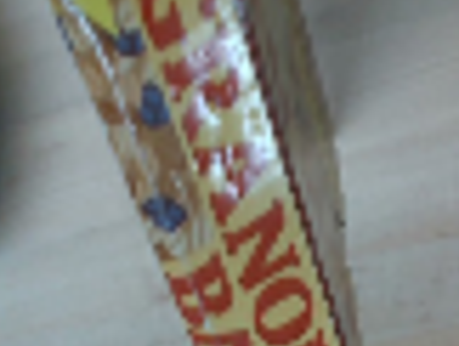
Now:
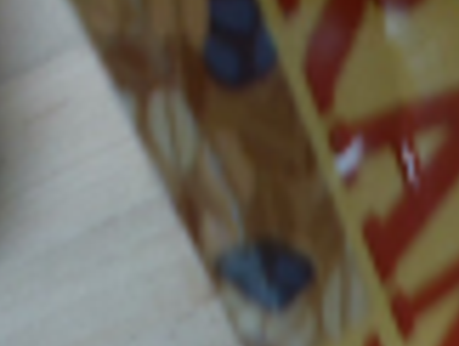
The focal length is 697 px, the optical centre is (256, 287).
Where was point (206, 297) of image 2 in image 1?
[157, 298]
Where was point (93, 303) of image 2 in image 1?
[75, 291]
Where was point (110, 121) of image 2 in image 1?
[99, 159]
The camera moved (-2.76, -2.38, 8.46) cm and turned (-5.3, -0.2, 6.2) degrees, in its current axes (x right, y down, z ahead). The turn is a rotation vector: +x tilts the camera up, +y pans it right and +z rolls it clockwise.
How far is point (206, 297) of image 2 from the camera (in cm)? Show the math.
Same point in image 1: (157, 298)
Lens distortion: small
Without the rotation = (157, 298) rotated by (5.3, 0.2, -6.2) degrees = (158, 244)
Shift in y = 244 − 297 = -53 px
Pixels from centre = 244 − 287 = -43 px
Depth = (focal length × move down − pixels from centre × move ahead) ÷ shift = (697 × (-2.38) − (-43) × 8.46) ÷ (-53) = (-1658.86 − (-363.78)) ÷ (-53) = -1295.08 ÷ (-53) = 24.4 cm
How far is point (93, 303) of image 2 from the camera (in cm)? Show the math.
Same point in image 1: (75, 291)
Lens distortion: small
Without the rotation = (75, 291) rotated by (5.3, 0.2, -6.2) degrees = (75, 246)
Shift in y = 246 − 303 = -57 px
Pixels from centre = 246 − 287 = -41 px
Depth = (focal length × move down − pixels from centre × move ahead) ÷ shift = (697 × (-2.38) − (-41) × 8.46) ÷ (-57) = (-1658.86 − (-346.86)) ÷ (-57) = -1312 ÷ (-57) = 23.0 cm
